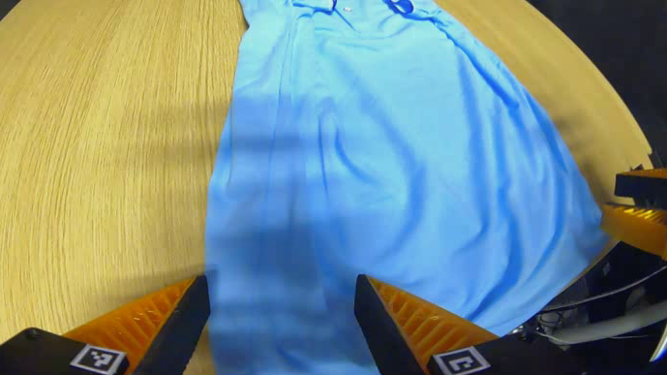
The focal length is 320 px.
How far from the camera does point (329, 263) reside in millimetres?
191

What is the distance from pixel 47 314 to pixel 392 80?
1.207ft

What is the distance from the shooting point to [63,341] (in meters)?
0.060

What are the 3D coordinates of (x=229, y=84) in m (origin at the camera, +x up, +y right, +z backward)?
(0.100, -0.088, -0.241)

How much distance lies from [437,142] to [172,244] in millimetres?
220

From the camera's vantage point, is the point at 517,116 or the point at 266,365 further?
the point at 517,116

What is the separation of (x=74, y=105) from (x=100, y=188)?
113 mm

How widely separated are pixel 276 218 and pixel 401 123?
135 mm

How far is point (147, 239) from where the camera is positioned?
177 mm

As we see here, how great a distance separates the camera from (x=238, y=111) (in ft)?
0.721

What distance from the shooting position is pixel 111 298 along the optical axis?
0.154 meters

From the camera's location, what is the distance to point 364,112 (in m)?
0.247

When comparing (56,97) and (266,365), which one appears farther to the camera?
(56,97)

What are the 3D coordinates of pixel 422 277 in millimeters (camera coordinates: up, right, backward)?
(-70, 62, -197)

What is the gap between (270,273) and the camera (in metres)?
0.181

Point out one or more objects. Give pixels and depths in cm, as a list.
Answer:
- small square black-and-white marker [97,357]: 6.0 cm

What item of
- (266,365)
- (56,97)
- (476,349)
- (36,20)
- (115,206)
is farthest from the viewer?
(36,20)

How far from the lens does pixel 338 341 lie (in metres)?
0.170
